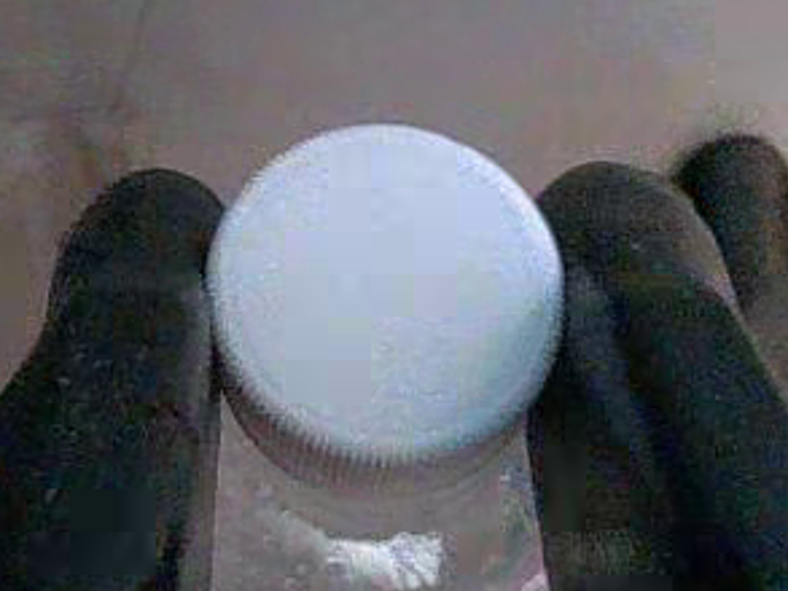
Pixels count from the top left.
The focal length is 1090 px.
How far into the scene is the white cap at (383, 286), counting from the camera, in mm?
85 millimetres
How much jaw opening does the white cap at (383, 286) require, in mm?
27 millimetres
